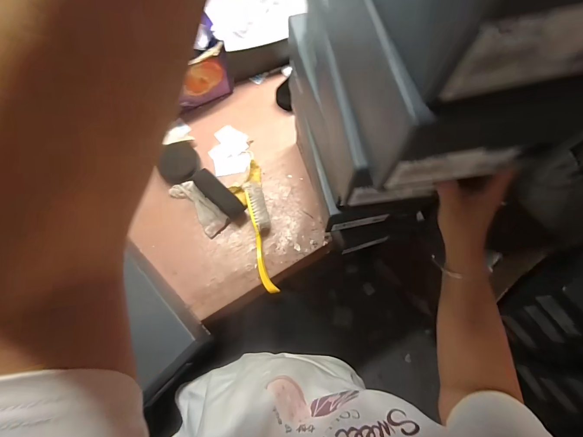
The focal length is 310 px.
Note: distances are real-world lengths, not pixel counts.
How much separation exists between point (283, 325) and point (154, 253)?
13.80 inches

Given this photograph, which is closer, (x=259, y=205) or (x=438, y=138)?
(x=438, y=138)

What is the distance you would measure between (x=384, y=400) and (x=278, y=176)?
0.49 meters

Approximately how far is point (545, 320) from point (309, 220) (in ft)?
2.10

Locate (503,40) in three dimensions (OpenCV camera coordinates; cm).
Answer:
(10.3, -8.6, 14.8)

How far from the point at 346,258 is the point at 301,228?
0.69m

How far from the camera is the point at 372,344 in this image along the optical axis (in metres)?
1.24

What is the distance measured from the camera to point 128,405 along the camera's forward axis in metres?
0.13

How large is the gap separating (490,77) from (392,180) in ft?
0.31

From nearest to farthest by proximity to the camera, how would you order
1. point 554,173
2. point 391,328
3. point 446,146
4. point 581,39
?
point 581,39, point 446,146, point 554,173, point 391,328

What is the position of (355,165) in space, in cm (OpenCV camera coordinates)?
(6.0, -5.0, 28.6)

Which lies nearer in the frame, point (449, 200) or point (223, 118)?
point (449, 200)

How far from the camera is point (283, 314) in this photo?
768mm

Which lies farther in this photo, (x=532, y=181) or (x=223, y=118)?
(x=532, y=181)

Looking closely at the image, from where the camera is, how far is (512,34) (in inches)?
5.72

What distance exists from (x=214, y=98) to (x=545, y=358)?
43.14 inches

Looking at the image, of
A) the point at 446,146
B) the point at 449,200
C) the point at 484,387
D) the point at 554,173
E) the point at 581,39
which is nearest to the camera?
the point at 581,39

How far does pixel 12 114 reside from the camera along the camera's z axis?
9.3cm

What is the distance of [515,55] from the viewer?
0.16m

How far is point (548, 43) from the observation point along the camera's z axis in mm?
156

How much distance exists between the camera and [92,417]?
11.7 cm

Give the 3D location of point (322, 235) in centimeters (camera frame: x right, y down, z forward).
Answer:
(6.7, 3.7, 65.3)

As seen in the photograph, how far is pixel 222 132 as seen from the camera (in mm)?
733
